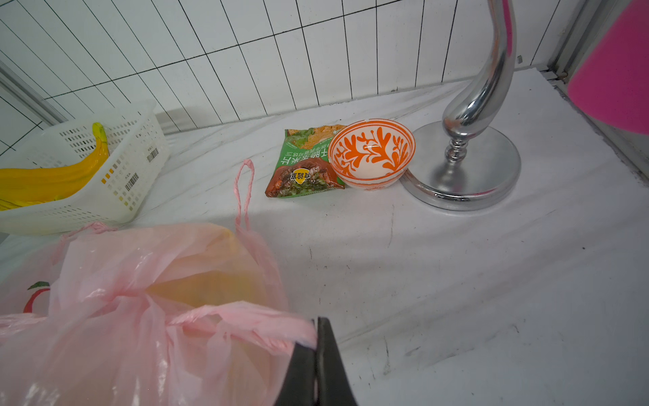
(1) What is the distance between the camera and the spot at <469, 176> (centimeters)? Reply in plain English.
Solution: The distance from the camera to the spot at <469, 176> is 29.1 cm.
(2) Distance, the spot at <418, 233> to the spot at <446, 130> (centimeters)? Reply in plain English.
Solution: From the spot at <418, 233> to the spot at <446, 130> it is 12.5 cm.
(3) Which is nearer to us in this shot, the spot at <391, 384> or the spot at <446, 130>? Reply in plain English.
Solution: Looking at the spot at <391, 384> and the spot at <446, 130>, what sits nearer the lens is the spot at <391, 384>.
